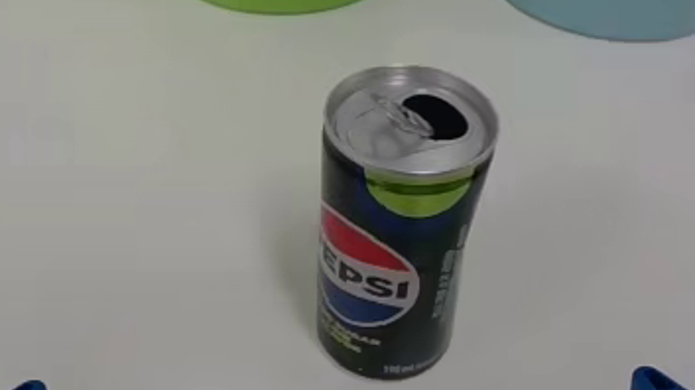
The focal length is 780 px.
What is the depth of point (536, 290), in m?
0.31
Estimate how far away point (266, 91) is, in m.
0.41
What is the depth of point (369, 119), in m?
0.23
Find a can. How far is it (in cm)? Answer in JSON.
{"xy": [398, 245], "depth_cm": 23.0}
